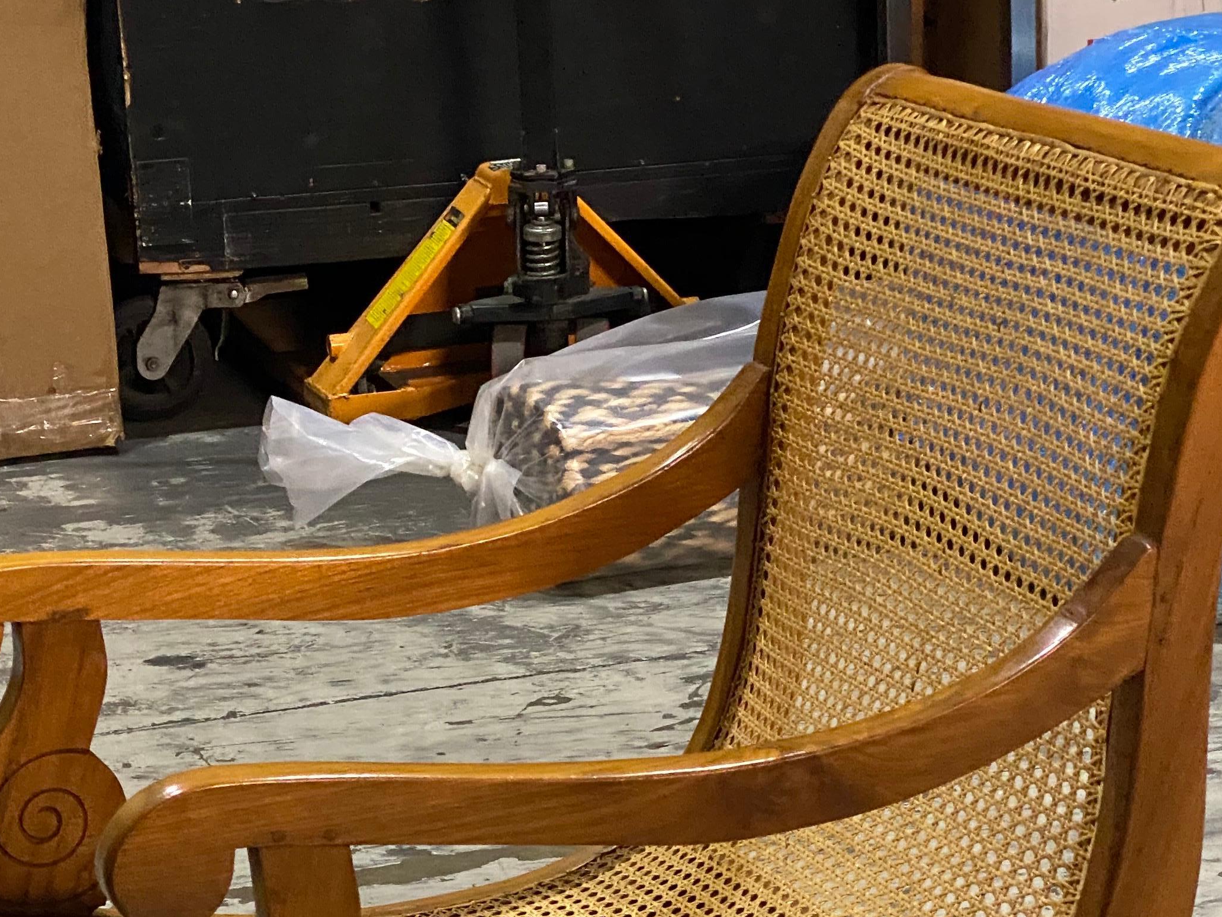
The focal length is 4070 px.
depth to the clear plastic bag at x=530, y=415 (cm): 421.8
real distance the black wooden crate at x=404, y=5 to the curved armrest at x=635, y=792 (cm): 266.6
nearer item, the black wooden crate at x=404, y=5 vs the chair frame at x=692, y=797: chair frame
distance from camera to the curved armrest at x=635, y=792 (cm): 220.2
